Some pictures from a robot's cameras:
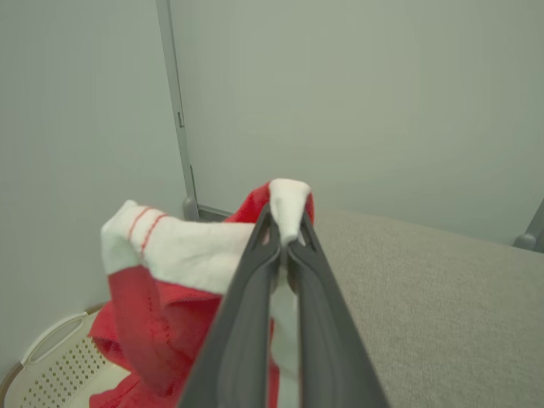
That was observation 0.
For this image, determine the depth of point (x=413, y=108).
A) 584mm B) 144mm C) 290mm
A) 584mm
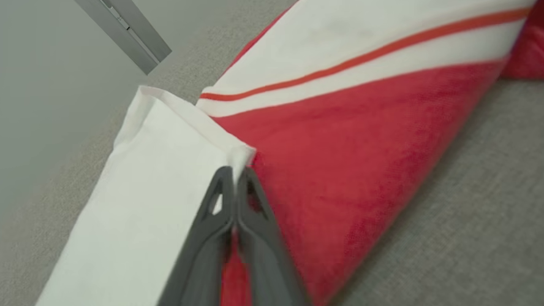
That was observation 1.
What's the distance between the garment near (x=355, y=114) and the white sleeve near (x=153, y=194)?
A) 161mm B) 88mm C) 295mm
B) 88mm
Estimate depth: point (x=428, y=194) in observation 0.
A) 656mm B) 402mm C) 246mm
A) 656mm
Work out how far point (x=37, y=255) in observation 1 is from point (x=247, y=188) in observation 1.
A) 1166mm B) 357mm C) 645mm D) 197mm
D) 197mm
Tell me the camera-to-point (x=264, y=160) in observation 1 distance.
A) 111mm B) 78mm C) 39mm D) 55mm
A) 111mm
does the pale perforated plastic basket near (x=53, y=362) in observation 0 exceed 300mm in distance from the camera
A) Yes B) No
A) Yes
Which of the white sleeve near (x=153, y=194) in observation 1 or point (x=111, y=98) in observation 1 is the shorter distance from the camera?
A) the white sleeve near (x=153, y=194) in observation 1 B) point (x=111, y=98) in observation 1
A) the white sleeve near (x=153, y=194) in observation 1
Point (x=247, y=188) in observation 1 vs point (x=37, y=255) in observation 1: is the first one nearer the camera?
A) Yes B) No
A) Yes
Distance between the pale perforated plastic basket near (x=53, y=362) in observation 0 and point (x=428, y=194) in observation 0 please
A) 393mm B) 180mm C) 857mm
C) 857mm
